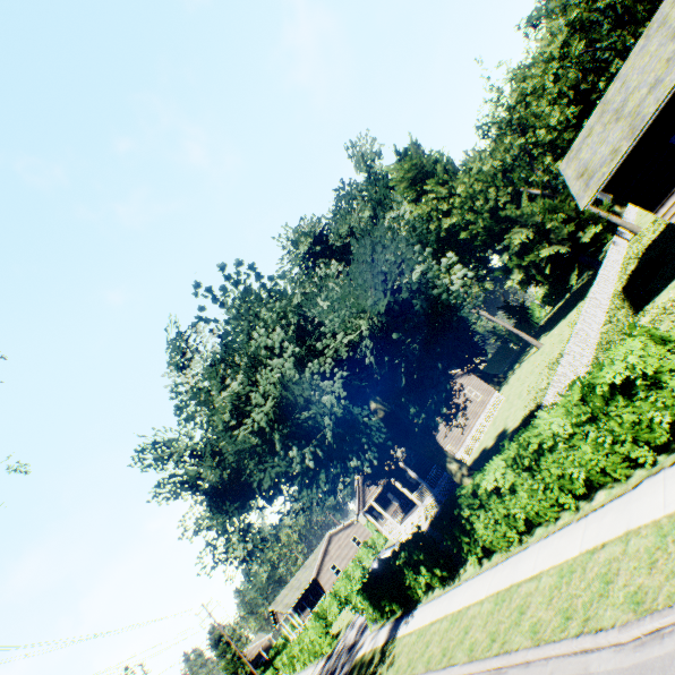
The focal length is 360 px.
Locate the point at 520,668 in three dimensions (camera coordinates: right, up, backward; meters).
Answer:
(3.67, -6.66, -7.19)

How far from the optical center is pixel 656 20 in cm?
1417

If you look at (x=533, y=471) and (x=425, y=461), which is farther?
(x=425, y=461)

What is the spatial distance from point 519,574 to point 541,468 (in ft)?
9.75

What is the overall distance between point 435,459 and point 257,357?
317 inches

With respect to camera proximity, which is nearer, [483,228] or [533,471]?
[533,471]

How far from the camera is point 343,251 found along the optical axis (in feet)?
178

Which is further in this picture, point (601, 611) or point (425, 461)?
point (425, 461)

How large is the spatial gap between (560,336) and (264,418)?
31365mm

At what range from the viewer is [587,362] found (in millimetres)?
17243

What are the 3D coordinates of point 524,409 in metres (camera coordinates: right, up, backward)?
(12.44, -4.77, -23.93)

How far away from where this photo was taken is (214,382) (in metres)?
11.5

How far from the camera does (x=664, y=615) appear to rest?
505cm

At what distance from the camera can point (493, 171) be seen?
36.7 metres

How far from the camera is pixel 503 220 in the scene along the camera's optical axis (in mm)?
37176

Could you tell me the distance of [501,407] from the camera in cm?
3533

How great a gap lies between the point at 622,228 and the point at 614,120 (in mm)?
24358

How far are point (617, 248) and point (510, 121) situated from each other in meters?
15.3

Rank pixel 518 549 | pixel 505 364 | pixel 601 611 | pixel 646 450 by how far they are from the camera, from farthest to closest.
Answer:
pixel 505 364, pixel 518 549, pixel 646 450, pixel 601 611

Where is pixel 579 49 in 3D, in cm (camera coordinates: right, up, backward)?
(2717, 3243, -4080)

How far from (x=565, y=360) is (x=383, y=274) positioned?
1288 centimetres

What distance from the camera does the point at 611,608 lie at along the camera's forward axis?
5.99m

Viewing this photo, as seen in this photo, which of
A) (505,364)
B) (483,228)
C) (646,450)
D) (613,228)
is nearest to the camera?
(646,450)
